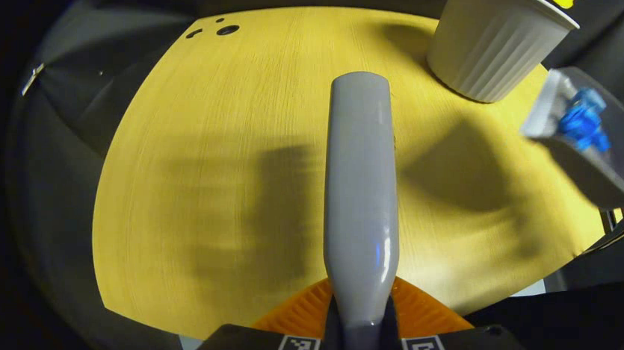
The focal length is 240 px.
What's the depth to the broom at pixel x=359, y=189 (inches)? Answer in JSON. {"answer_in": 4.1}
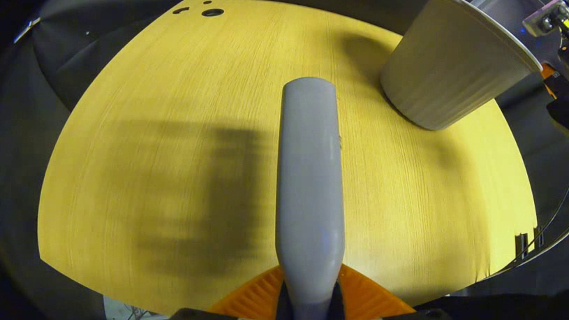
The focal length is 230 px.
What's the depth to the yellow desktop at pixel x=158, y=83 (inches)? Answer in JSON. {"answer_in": 10.9}
